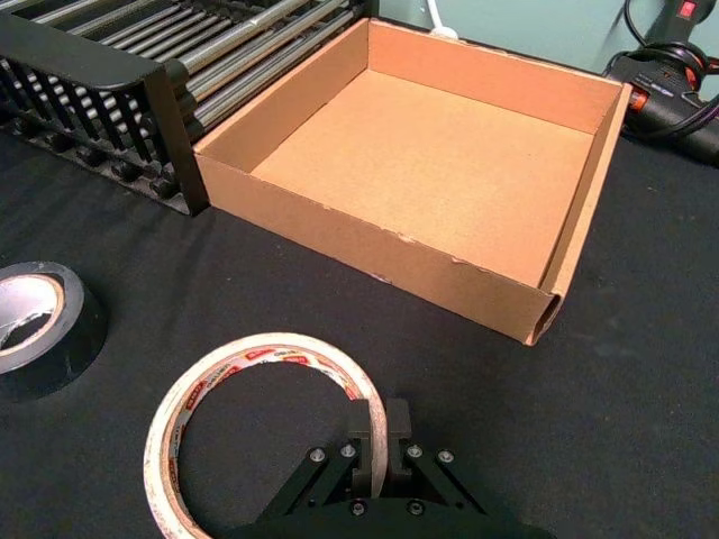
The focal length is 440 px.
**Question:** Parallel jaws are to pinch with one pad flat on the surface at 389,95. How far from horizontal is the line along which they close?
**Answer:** Approx. 89°.

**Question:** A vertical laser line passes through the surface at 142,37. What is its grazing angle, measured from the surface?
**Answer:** Approx. 88°.

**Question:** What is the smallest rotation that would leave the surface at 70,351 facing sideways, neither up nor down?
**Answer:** Approx. 1°.

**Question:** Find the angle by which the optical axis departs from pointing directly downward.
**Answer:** Approx. 39°.

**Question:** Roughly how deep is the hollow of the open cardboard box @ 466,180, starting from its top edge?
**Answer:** Approx. 38 millimeters.

